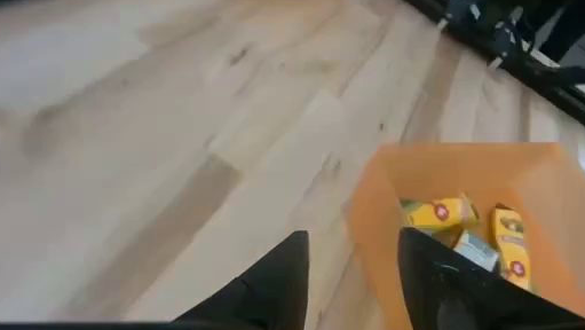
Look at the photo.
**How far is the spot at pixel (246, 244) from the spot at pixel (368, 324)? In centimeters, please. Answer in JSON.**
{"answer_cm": 10.0}

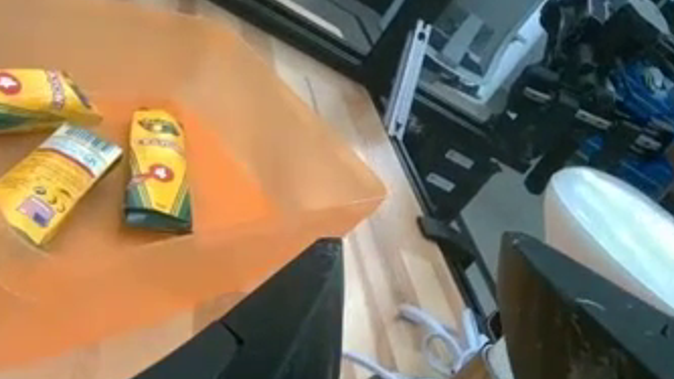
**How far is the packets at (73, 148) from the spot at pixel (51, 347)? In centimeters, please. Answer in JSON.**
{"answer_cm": 11.6}

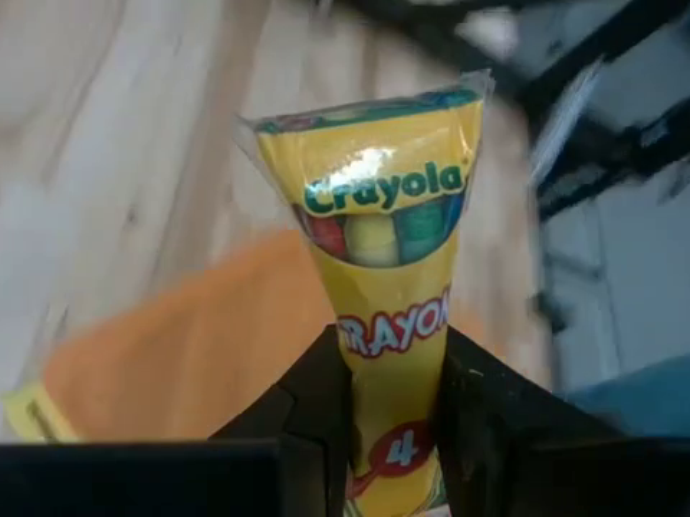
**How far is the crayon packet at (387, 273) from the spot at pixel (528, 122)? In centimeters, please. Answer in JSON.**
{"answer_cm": 65.0}

